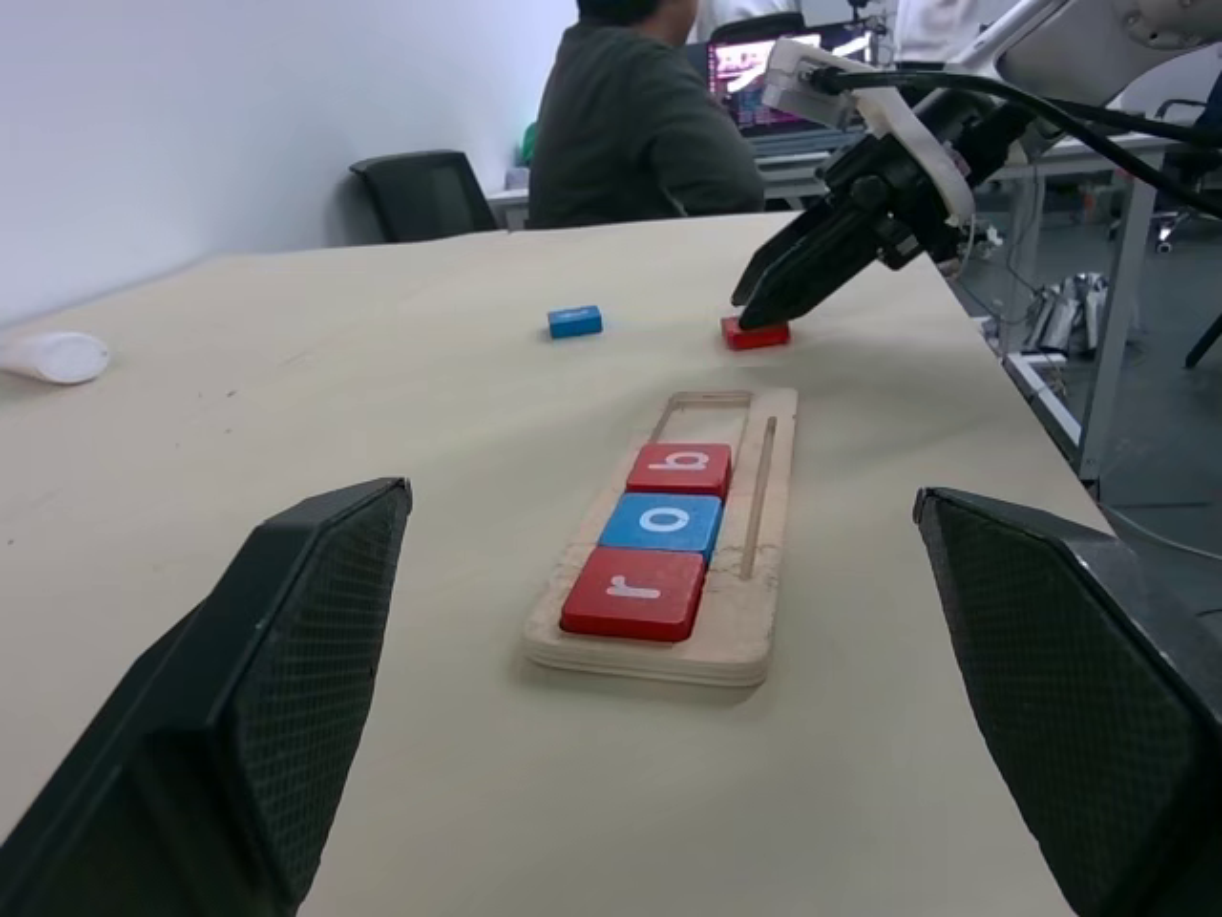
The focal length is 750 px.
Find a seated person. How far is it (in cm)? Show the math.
Position in the image: (640, 123)
Edges: (537, 114), (728, 114)
Span in pixels = 728 - 537 = 191 px
Physical span ≈ 25.2 cm
Distance = focal length · physical span / span in pixels = 750 · 25.2 / 191 = 99.0 cm
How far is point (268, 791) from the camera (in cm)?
6.2
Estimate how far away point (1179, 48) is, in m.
0.30
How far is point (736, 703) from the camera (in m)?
0.17
